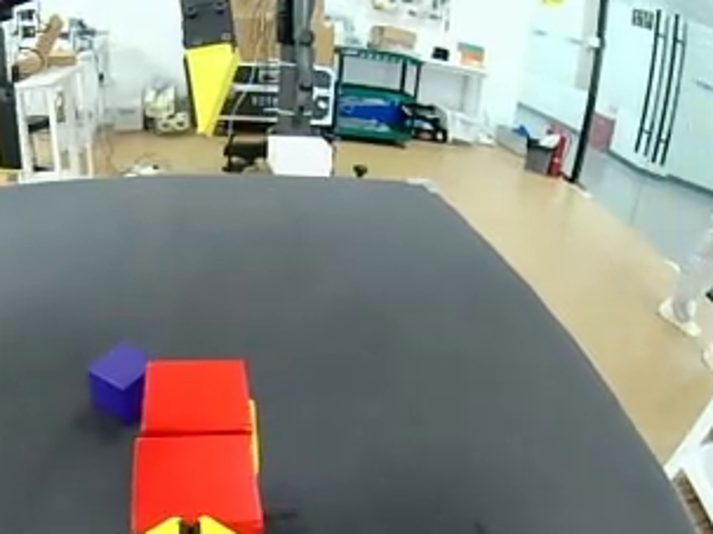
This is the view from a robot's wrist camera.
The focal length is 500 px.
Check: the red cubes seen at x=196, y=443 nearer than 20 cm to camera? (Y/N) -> Y
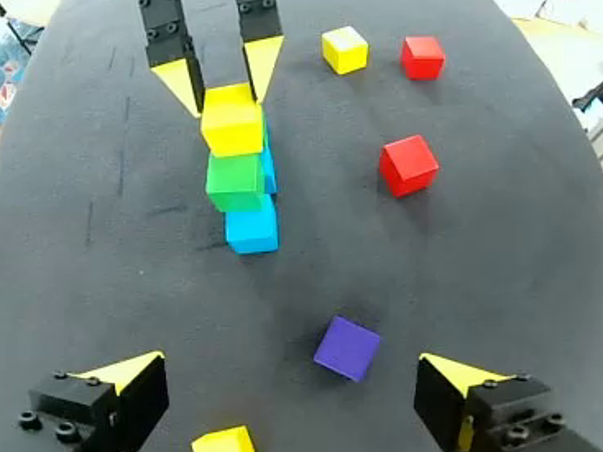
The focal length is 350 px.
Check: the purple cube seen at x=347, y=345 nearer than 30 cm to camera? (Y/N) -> Y
